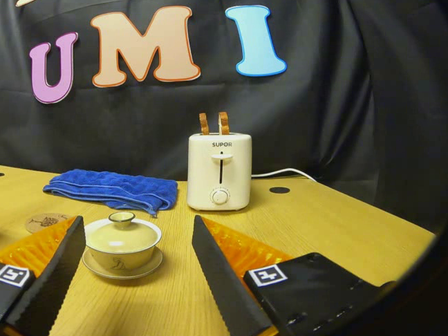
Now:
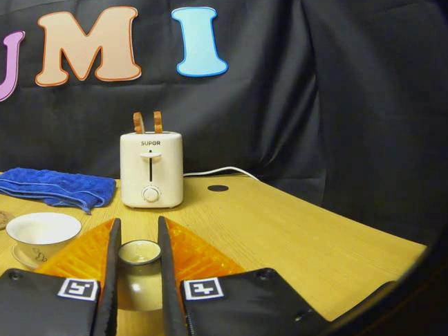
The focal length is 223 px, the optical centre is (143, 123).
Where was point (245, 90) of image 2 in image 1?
[305, 89]
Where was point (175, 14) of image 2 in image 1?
[229, 13]
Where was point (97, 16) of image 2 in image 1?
[150, 16]
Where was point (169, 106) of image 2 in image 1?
[230, 107]
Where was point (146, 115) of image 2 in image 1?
[211, 116]
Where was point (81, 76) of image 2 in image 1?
[139, 77]
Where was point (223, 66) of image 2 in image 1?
[282, 65]
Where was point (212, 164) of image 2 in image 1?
[273, 166]
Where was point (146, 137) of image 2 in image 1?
[216, 138]
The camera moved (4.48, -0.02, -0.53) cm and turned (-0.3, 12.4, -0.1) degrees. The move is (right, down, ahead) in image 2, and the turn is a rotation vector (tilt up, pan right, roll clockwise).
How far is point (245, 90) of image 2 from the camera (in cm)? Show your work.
Match in image 1: (305, 89)
Lens distortion: too large to triangulate
Depth by eye ≈ 65.8 cm
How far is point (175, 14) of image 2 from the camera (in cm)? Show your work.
Match in image 1: (229, 13)
Lens distortion: too large to triangulate
Depth by eye ≈ 75.1 cm
